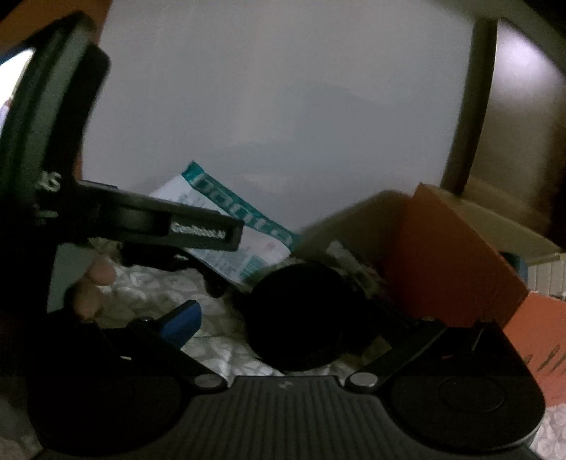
The actual distance between the spot at <251, 35> and the spot at <176, 45> is close to 8.4cm.
Seen from the camera, the spot at <176, 45> lies at a depth of 21.2cm.
The spot at <519, 222> lies at a distance from the spot at <226, 170> of about 36.3cm.
The distance between the lens and the spot at <257, 167> is 26.3cm.
In this image, the depth of the spot at <519, 222> is roughly 24.6cm.
From the viewpoint of this photo, the spot at <226, 170> is 26.4cm away.
Seen from the camera, the spot at <251, 35> lies at a depth of 21.1cm.
The estimated depth of the spot at <237, 36> from the camera is 21.0cm.
